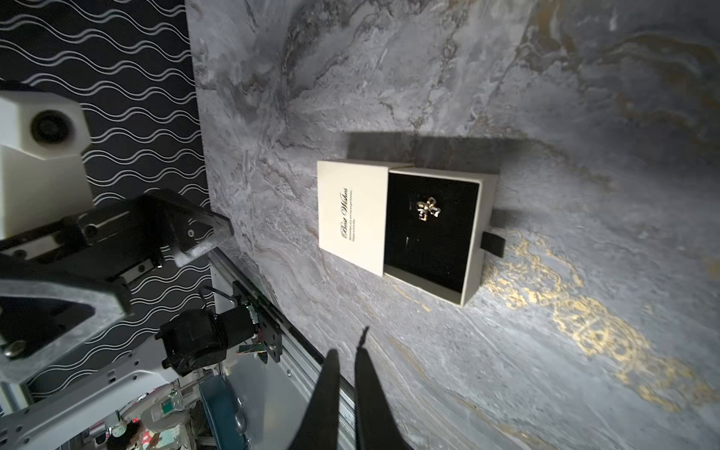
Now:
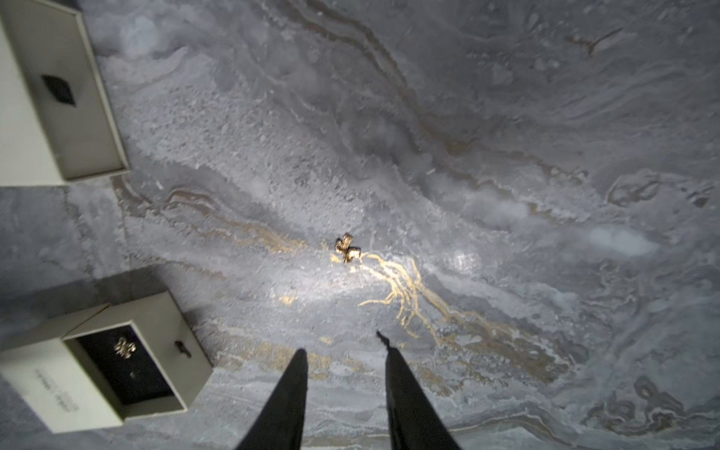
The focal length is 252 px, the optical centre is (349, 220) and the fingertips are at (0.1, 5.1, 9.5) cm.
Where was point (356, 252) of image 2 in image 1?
out of view
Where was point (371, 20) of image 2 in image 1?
out of view
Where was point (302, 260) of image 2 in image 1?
out of view
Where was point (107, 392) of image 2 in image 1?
[387, 239]
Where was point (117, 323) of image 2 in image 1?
[458, 177]
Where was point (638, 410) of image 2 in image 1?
out of view
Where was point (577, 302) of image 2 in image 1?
out of view
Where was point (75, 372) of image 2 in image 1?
[380, 206]
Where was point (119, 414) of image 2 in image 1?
[384, 265]
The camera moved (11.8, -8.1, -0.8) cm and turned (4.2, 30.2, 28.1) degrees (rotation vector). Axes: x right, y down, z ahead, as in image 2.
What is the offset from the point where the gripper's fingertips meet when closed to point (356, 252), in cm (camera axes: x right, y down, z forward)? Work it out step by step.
Same point in image 1: out of view, so can't triangulate
Depth by eye ≈ 15.6 cm
Right of the camera = (x − centre x) × depth ÷ focal length = (356 − 349) × 15.6 ÷ 252 = 0.4 cm
Down from the camera = (y − centre y) × depth ÷ focal length = (252 − 220) × 15.6 ÷ 252 = 2.0 cm
Offset = (right, down, depth) − fingertips = (0.4, 2.0, 15.6) − (0.1, 5.1, 9.5) = (0.3, -3.1, 6.1) cm
Between the fingers? no
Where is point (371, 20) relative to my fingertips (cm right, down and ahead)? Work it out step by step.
Same point in image 1: out of view, so can't triangulate
Depth by eye ≈ 11.7 cm
Right of the camera ≈ 1.1 cm
Down from the camera ≈ -8.6 cm
Offset = (right, down, depth) − fingertips = (1.1, -8.6, 11.7) − (0.1, 5.1, 9.5) = (1.0, -13.7, 2.2) cm
Between the fingers? no
